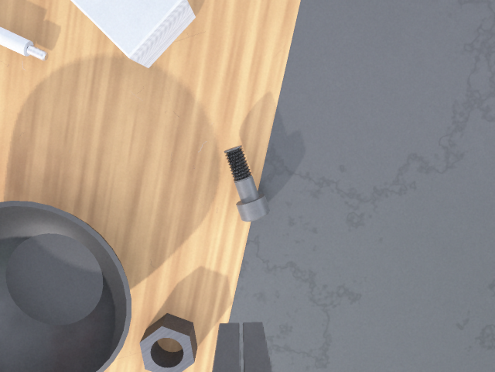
1. Along the approach vector, what's the offset from the TCP to the point at 268,322?
13.9 cm
2. How much further along its pointing direction must the tool tip go to reach the level of the bolt?
12.9 cm
3. Can you tell how far the nut is from the camera?
25.5 cm
4. In the wrist view, how should the gripper be shifted to sit in line with the block?
left by 4.8 cm, then up by 10.4 cm
5. State the distance between the gripper fingertips and the point at 288,242.
14.7 cm
6. How far is it, along the gripper's heading, from the fingertips to the plug?
14.2 cm
7. does the gripper need to shift right to line up with the point at 268,322
yep
